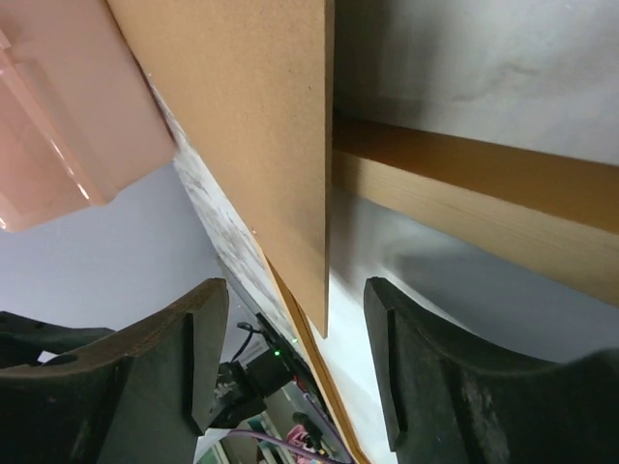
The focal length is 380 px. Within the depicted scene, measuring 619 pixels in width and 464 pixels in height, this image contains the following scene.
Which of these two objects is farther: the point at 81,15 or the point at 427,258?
the point at 81,15

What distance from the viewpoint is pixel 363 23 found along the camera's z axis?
10.7cm

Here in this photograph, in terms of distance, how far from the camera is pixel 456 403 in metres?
0.061

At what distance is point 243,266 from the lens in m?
0.539

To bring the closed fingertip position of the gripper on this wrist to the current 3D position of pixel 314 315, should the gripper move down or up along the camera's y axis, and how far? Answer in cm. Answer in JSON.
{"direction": "down", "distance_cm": 2.4}

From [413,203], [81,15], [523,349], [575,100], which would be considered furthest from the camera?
[81,15]

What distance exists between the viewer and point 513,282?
0.109 metres

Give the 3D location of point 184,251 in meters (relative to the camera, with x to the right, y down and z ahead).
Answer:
(-0.258, 0.036, 0.765)

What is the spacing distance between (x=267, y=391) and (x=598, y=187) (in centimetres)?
58.8

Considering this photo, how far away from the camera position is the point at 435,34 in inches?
3.51

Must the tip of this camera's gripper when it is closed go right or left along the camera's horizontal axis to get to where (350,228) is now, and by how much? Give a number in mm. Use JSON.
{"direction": "right", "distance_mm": 24}

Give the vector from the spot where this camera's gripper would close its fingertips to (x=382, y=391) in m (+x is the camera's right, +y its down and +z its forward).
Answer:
(0.029, 0.032, -0.024)

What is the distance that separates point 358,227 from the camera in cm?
17.5

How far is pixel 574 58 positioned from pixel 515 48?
0.037 ft

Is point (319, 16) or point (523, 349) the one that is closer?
point (319, 16)

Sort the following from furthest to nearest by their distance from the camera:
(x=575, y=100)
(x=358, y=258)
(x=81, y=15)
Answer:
(x=81, y=15) > (x=358, y=258) > (x=575, y=100)

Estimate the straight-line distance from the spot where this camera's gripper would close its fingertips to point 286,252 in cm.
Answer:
4.8

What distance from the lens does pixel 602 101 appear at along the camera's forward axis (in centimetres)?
6.8

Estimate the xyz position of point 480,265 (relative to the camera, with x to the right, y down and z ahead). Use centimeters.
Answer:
(5.2, 1.0, 11.8)

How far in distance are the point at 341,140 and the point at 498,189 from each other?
5.7 centimetres

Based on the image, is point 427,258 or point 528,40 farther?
point 427,258

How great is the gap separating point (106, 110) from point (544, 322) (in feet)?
1.485

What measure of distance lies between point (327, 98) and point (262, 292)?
44.2 centimetres

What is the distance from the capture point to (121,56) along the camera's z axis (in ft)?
1.313

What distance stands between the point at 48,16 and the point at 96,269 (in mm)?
450

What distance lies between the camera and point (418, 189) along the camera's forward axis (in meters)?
0.095

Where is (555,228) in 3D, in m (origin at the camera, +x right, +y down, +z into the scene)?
(0.045, -0.001, 0.069)
